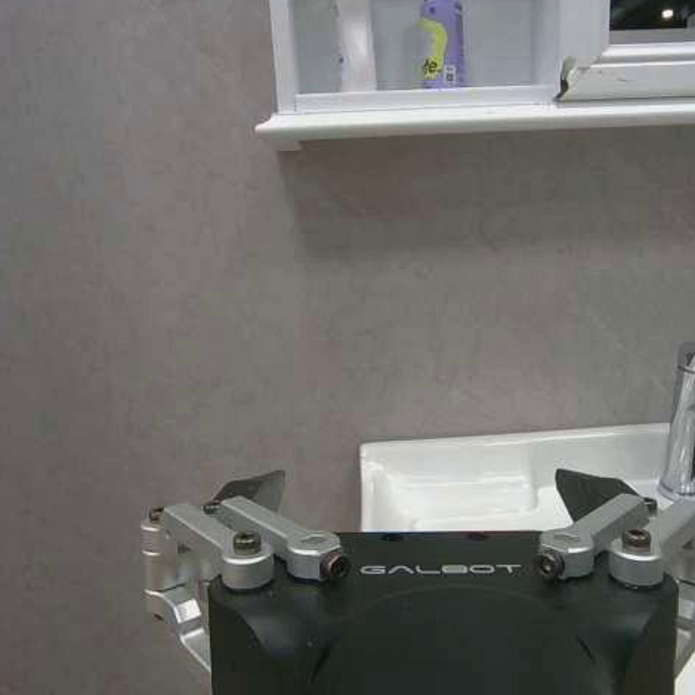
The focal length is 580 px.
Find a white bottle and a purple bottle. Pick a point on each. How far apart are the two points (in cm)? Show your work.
White bottle: pixel (354, 15), depth ≈ 57.8 cm
Purple bottle: pixel (442, 70), depth ≈ 58.6 cm
Gap in the image plane ≈ 10.3 cm
Depth gap = 58.6 - 57.8 = 0.8 cm
Straight-line distance = √(gap in the image plane² + depth gap²) = √(10.3² + 0.8²) = 10.3 cm
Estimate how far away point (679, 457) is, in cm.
68.7
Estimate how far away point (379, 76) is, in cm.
64.4
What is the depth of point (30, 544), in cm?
75.7
